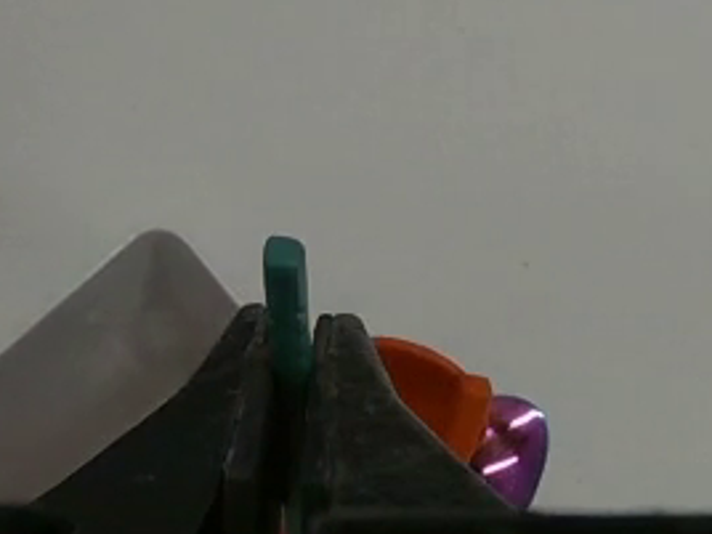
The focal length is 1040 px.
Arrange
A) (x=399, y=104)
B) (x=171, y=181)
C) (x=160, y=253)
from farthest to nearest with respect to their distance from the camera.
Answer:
(x=399, y=104)
(x=171, y=181)
(x=160, y=253)

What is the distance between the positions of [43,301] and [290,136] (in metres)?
0.109

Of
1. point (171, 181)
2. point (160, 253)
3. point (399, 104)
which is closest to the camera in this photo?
point (160, 253)

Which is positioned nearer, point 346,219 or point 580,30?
point 346,219

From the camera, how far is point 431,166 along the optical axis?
15.64 inches

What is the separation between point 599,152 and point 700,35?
78mm

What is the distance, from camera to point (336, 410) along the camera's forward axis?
105mm

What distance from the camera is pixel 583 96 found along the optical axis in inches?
16.45

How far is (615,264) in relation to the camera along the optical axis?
392 mm

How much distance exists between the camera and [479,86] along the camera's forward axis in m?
0.413

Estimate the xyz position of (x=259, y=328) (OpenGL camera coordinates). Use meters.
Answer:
(-0.013, -0.008, -0.135)

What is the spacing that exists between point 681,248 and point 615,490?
98 mm

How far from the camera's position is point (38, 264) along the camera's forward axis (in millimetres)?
362

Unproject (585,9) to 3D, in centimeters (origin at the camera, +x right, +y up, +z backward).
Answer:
(9.7, 10.9, -43.4)

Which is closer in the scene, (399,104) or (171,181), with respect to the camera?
(171,181)

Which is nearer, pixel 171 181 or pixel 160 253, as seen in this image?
pixel 160 253

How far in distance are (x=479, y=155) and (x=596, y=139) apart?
0.049 m

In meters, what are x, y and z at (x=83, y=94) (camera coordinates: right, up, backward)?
(-0.103, 0.065, -0.389)

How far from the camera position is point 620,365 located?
1.235ft

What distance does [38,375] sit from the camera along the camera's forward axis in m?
0.237

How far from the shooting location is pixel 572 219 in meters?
0.397

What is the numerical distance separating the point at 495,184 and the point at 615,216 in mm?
48
